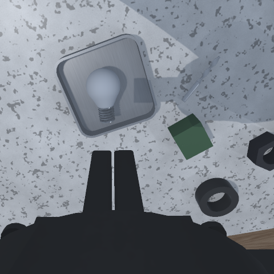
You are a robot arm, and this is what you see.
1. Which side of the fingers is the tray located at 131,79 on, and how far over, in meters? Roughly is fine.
Right: 0.02 meters.
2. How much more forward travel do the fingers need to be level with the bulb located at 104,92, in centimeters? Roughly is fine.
Roughly 14 centimeters.
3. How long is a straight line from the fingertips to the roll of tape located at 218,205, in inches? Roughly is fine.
Roughly 11 inches.
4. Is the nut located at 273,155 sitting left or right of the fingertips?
Right.
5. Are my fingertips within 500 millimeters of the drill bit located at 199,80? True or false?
True.
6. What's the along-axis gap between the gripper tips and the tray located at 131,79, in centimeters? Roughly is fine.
Roughly 17 centimeters.
